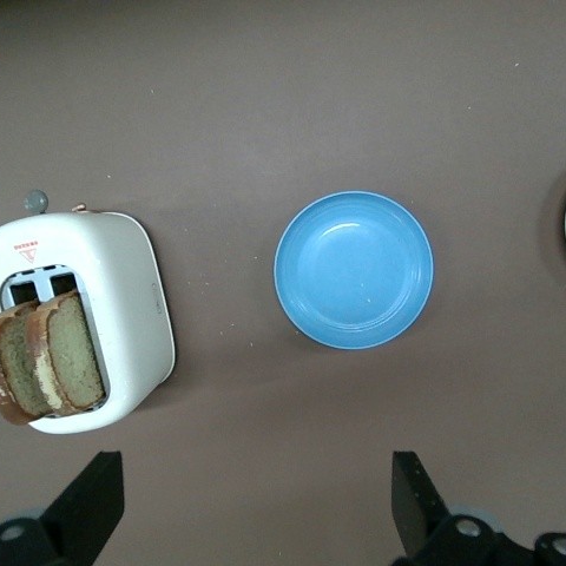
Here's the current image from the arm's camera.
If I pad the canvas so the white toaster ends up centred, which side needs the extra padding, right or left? Left.
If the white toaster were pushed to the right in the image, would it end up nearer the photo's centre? Yes.
